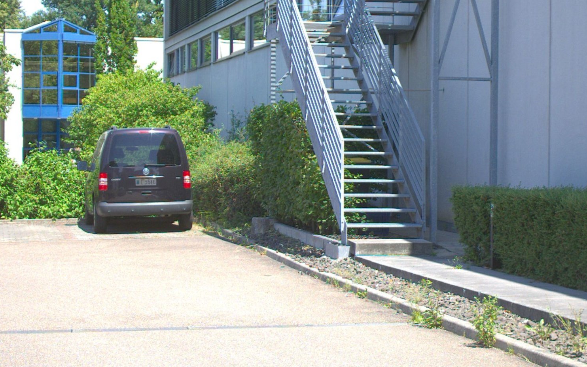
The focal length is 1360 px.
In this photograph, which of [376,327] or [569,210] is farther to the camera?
[569,210]

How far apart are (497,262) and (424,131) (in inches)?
108

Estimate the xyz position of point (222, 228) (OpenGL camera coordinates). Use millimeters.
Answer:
(-1254, -787, -23904)

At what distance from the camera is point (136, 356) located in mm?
10257

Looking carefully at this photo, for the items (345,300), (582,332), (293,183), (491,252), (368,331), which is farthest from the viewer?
(293,183)

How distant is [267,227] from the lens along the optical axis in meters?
21.7

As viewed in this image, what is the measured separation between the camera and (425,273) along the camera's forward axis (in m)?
14.5

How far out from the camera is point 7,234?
23.8 meters

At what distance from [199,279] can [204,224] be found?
8.63m

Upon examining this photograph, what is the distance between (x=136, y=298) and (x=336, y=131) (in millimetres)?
4685

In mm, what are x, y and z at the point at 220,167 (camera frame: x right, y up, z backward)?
(-1377, 294, -25741)

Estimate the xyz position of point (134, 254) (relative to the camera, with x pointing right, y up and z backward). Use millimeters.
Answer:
(-2309, -1031, -19738)

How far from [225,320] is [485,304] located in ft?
7.87

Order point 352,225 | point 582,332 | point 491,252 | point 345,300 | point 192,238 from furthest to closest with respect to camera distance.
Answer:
point 192,238
point 352,225
point 491,252
point 345,300
point 582,332

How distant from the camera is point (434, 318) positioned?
12.1 metres

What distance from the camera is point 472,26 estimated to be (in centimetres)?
1943

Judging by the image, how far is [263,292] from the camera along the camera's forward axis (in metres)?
15.0

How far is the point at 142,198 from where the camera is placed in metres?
23.5

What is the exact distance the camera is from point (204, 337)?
11294mm

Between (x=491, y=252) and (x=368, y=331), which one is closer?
(x=368, y=331)

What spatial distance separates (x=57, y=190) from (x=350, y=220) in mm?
11771

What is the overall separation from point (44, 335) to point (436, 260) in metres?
6.28

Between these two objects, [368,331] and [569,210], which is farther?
[569,210]
